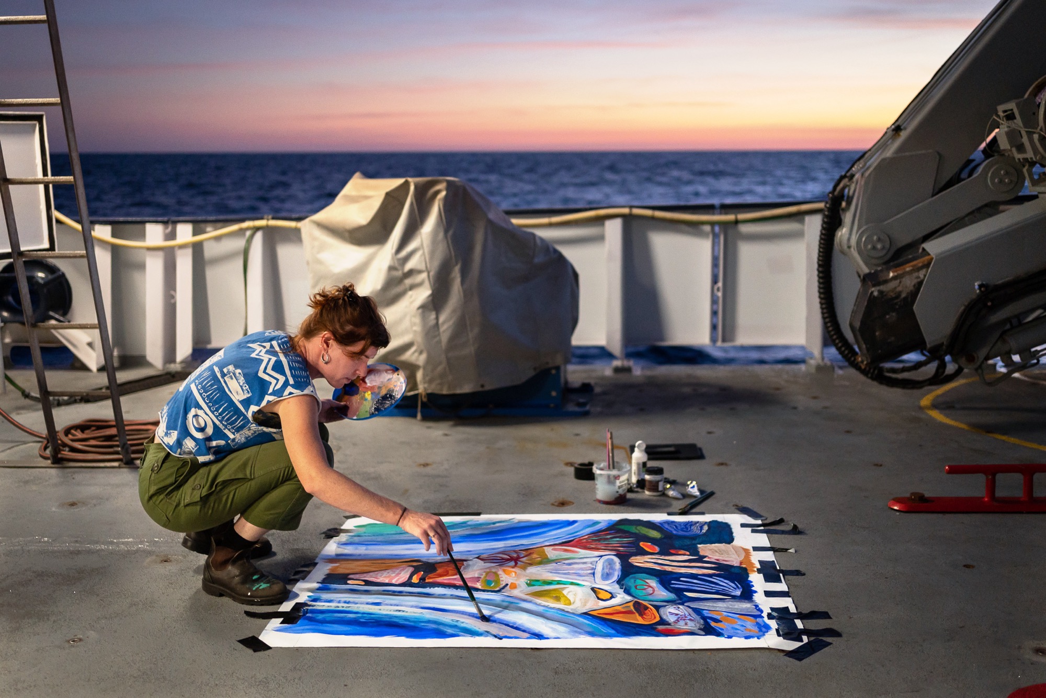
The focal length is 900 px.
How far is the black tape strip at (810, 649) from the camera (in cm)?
262.7
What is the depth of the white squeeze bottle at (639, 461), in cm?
413.3
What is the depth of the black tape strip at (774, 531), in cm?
357.8
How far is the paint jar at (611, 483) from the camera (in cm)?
396.5
